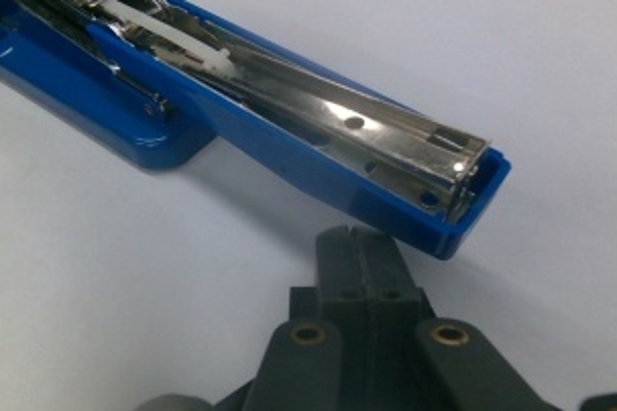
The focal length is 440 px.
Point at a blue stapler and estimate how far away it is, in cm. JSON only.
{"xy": [159, 78], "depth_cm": 11.5}
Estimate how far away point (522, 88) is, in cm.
15.2
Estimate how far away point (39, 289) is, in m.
0.115
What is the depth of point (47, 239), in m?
0.123
